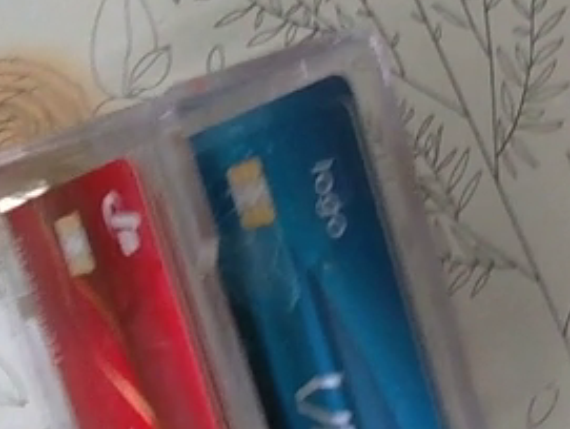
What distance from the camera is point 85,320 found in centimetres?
15.5

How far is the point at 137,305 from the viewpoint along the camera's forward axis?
5.57 inches

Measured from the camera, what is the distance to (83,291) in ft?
0.50

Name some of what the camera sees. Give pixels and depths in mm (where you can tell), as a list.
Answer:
- clear tray (268, 91)
- red card (129, 423): 153 mm

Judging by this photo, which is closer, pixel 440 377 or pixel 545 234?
pixel 440 377

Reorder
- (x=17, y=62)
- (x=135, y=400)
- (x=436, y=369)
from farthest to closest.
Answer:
(x=17, y=62)
(x=135, y=400)
(x=436, y=369)

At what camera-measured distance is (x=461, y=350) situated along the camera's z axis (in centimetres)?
18.3

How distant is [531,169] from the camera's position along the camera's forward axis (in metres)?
0.18

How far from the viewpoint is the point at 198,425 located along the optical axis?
138mm

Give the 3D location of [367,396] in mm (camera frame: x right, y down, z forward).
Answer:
(13, 29, 129)

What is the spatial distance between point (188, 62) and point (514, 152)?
0.243ft

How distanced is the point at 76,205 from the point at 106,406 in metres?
0.04

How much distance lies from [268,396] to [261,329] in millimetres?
12

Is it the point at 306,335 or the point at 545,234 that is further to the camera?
the point at 545,234

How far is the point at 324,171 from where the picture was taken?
0.13m

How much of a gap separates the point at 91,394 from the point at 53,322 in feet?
0.05

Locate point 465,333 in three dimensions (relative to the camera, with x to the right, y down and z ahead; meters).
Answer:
(0.041, 0.027, 0.183)

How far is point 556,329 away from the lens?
0.600 feet
